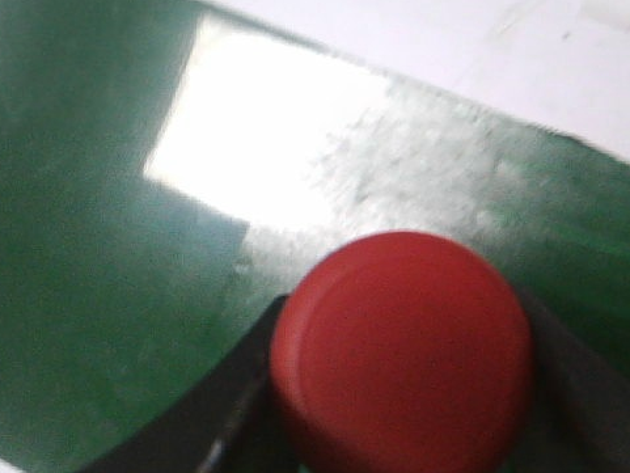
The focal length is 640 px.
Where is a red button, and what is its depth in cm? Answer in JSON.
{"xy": [401, 345], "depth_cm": 9.0}
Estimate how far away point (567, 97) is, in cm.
26.3
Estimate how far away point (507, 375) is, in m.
0.09
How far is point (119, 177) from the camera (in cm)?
20.3
